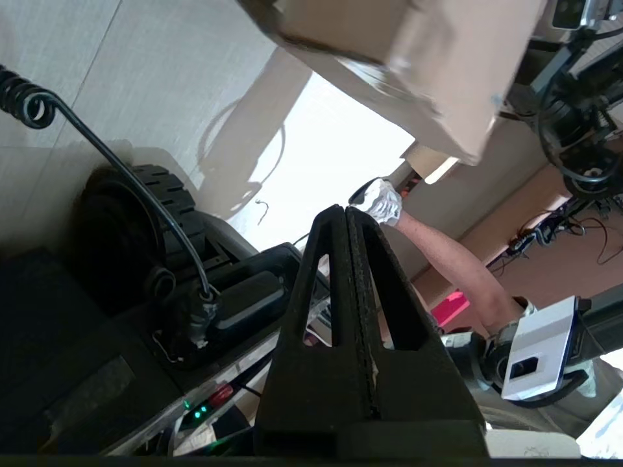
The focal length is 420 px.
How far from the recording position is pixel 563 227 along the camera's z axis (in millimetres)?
1398

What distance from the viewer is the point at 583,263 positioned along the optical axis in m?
1.369

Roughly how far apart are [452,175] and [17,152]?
1.220 m

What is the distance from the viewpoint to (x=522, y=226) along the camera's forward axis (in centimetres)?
127.2

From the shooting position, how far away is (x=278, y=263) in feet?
1.423

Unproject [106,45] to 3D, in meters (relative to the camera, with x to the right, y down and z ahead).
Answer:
(-0.139, -0.127, 0.281)

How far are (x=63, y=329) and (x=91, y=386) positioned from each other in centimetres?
6.3

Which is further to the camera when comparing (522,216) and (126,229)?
(522,216)

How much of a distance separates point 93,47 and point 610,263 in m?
1.539

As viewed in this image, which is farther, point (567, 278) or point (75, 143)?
point (567, 278)

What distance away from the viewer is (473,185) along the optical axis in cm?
130.3

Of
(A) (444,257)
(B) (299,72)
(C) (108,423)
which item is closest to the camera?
(C) (108,423)

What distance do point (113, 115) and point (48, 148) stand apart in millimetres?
55

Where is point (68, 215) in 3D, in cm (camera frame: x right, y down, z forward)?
(-22.6, -1.7, 38.4)

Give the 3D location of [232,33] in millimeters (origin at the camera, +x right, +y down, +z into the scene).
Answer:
(-70, -174, 365)

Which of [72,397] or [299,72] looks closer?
[72,397]

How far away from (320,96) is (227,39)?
242 mm

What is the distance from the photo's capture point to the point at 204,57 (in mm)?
363

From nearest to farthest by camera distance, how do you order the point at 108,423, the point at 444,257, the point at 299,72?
the point at 108,423
the point at 299,72
the point at 444,257

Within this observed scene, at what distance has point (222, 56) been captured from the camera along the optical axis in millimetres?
379

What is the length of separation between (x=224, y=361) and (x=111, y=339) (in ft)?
0.275

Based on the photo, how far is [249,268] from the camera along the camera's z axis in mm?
406

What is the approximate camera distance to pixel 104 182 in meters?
0.374
